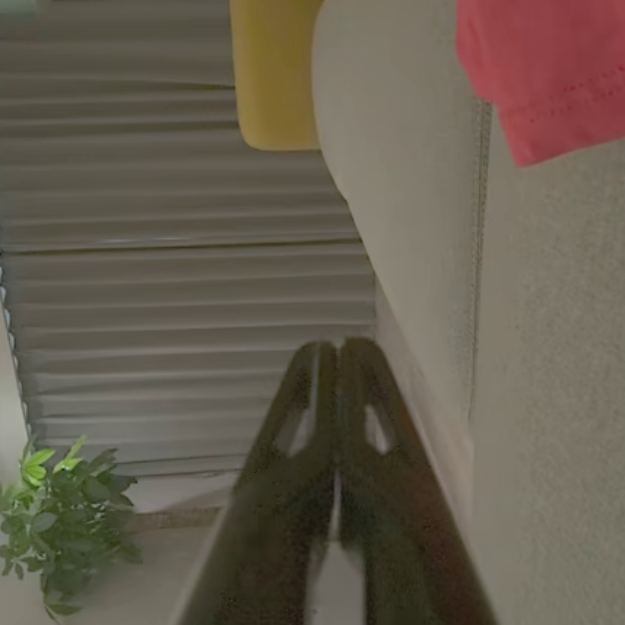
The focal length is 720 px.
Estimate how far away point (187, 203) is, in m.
3.80
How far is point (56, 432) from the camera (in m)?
4.27
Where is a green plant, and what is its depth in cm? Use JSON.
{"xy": [67, 507], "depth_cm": 345.4}
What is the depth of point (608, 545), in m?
0.24
